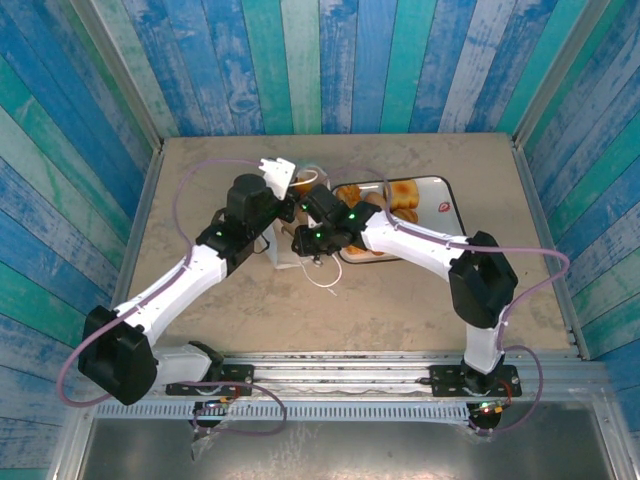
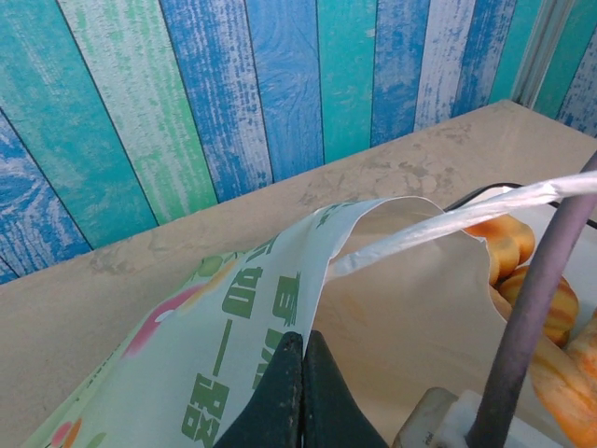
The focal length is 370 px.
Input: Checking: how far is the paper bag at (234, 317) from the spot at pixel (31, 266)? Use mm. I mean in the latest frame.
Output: A string stretched from the paper bag at (234, 317) to the spot at pixel (31, 266) would measure 479 mm.
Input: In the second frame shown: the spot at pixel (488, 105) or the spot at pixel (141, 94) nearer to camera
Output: Comparing the spot at pixel (488, 105) and the spot at pixel (141, 94), the smaller distance from the camera belongs to the spot at pixel (141, 94).
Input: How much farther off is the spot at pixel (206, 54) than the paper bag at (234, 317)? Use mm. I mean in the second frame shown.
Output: The front-to-back separation from the paper bag at (234, 317) back to the spot at pixel (206, 54) is 294 mm.
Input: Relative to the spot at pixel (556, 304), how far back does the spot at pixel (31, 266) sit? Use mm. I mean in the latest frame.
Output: Depth-wise, the spot at pixel (31, 266) exceeds the spot at pixel (556, 304) by 151 mm.
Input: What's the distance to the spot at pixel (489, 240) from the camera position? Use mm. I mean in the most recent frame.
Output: Along the camera's viewing axis, the spot at pixel (489, 240) is 389 mm out.
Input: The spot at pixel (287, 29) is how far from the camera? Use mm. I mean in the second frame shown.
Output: The z-distance from the camera to the spot at pixel (287, 29) is 466 mm.
